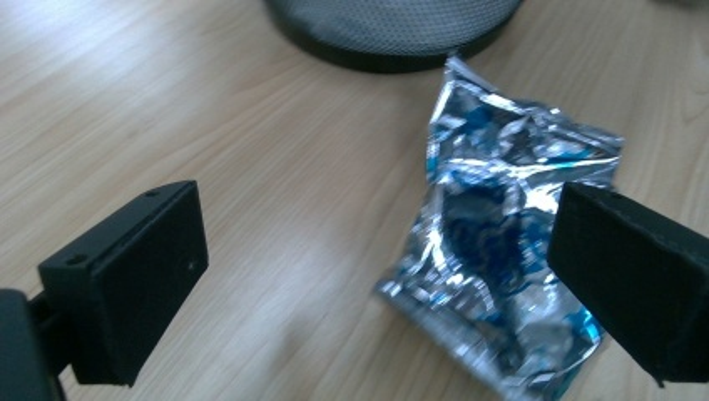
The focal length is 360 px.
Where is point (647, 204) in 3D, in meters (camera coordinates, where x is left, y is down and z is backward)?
(-0.156, 0.002, -0.192)

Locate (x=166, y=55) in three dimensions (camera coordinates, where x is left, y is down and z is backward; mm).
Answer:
(122, -94, -234)

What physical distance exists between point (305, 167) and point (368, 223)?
4.7cm

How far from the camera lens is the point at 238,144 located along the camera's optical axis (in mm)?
204

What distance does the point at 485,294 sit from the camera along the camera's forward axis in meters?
0.138

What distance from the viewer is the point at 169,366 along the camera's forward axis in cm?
15.2

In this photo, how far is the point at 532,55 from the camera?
242 millimetres

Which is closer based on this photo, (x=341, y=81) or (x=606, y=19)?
(x=341, y=81)

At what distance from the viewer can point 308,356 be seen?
6.09 inches

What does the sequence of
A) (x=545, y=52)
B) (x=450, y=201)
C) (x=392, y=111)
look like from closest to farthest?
(x=450, y=201) → (x=392, y=111) → (x=545, y=52)

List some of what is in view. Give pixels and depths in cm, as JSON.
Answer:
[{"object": "wrapper", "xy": [502, 251], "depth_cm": 13.9}]

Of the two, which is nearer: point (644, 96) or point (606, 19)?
point (644, 96)

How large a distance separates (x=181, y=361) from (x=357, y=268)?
85 mm

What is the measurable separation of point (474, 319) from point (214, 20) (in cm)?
24.9

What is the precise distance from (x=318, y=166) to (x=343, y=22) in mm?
84

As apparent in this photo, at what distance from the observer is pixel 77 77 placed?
0.224 metres

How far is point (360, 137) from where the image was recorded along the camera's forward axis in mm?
208

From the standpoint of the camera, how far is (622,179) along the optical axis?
0.652 feet
